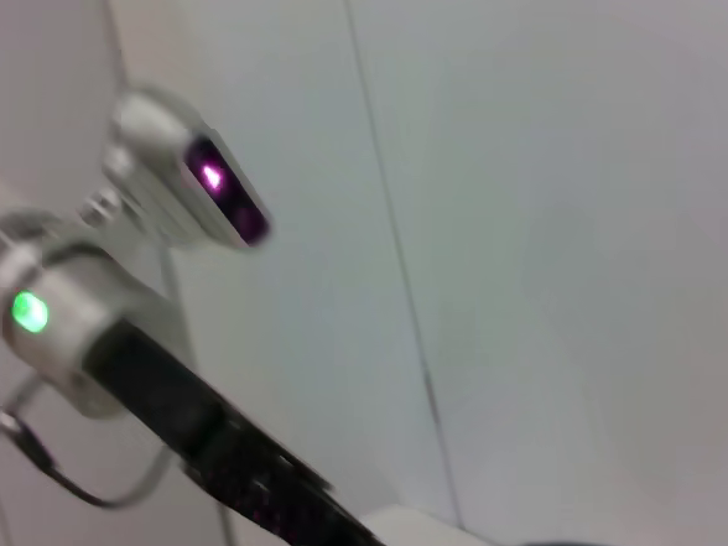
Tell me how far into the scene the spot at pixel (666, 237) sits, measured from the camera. Relative to the camera, the spot at pixel (666, 237) sits at a depth of 40.9 cm.
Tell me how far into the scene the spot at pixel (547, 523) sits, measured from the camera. Relative to the camera, the spot at pixel (547, 523) sits at a depth of 56.7 cm.
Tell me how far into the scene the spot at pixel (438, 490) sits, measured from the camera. Relative to the camera, the spot at pixel (438, 490) sits at a depth of 68.1 cm.
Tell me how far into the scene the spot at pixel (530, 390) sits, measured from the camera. Relative to the camera, the spot at pixel (530, 390) sits at a depth of 53.6 cm.
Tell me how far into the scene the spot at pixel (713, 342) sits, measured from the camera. Relative to the camera, the spot at pixel (713, 342) sits at a depth of 40.5 cm.
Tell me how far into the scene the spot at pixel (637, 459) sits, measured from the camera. Relative to the camera, the spot at pixel (637, 459) sits at a depth of 47.3 cm.
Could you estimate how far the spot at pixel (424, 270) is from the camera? In camera coordinates, the spot at pixel (424, 270) has a depth of 60.4 cm.
